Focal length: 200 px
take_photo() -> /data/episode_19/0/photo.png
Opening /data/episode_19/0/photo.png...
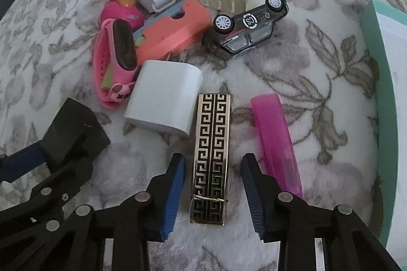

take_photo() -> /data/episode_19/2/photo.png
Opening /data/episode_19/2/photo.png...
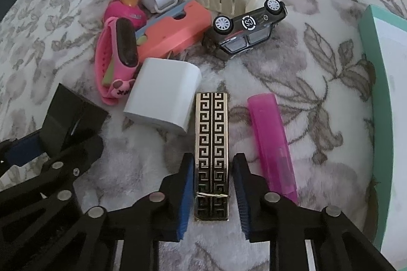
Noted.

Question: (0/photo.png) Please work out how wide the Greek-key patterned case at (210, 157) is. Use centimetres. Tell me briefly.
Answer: The Greek-key patterned case at (210, 157): about 2.0 cm.

